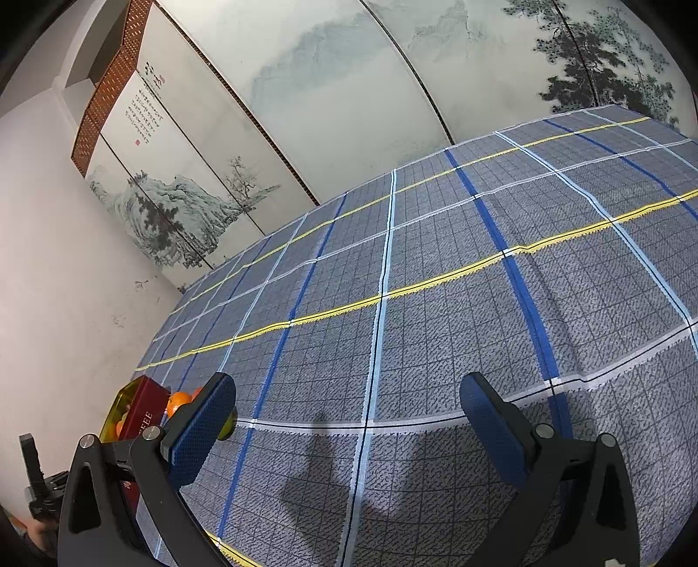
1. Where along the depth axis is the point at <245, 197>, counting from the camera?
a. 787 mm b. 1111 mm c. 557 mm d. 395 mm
b
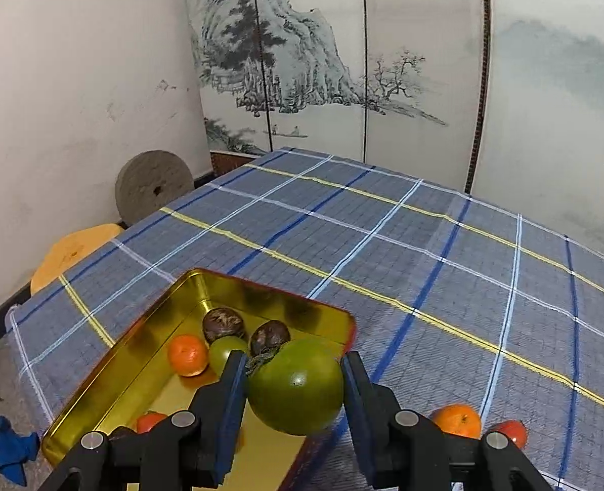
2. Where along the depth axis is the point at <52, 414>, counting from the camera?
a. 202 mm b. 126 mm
a
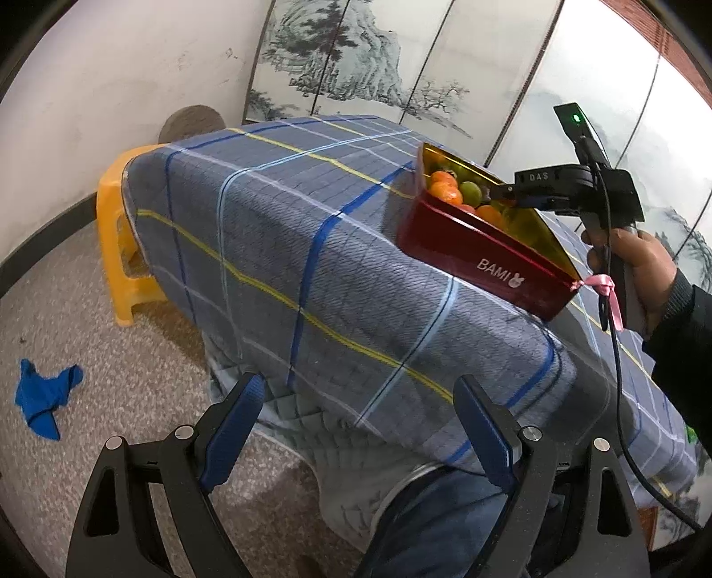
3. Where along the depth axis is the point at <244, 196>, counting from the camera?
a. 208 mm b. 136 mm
a
